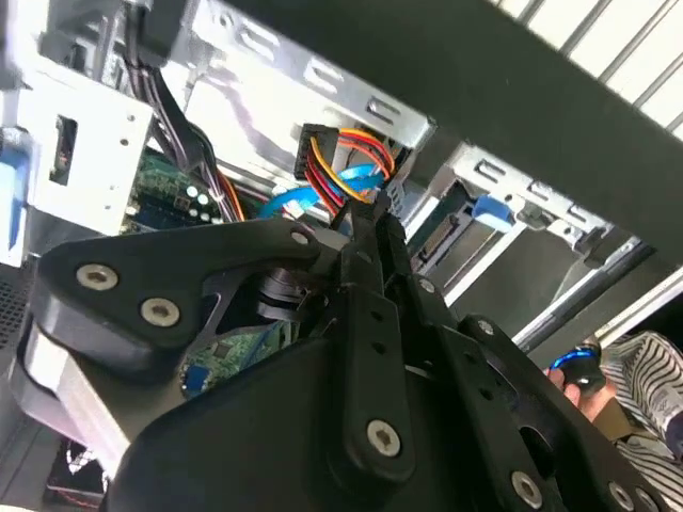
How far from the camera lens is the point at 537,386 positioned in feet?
0.332

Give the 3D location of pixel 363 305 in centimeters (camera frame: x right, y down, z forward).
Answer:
(0.5, 1.1, 9.2)

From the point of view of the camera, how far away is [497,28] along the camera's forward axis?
121 mm

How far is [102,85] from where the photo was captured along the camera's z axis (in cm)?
13.7

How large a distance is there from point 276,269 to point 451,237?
110 millimetres

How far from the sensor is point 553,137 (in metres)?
0.142

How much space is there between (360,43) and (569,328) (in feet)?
0.542

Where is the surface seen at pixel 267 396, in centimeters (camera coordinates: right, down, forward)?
(-1.2, 2.3, 7.0)

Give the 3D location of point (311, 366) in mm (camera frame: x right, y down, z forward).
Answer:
(-5, 21, 80)

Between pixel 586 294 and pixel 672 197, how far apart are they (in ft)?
0.185

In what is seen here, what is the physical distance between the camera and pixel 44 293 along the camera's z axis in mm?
65

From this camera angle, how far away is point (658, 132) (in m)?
0.143

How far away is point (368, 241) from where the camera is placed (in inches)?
5.08

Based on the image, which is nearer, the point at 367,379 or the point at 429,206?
the point at 367,379

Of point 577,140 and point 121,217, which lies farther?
point 121,217

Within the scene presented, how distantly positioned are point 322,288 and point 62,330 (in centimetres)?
6.1

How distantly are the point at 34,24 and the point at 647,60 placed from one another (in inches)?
14.35

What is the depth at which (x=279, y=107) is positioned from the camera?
12.07 inches

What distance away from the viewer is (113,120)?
0.468 feet

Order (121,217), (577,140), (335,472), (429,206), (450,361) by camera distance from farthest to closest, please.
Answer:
(429,206), (121,217), (577,140), (450,361), (335,472)

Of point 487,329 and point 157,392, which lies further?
point 487,329

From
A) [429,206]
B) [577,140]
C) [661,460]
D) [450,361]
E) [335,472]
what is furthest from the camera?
[661,460]

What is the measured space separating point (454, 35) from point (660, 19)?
263 millimetres
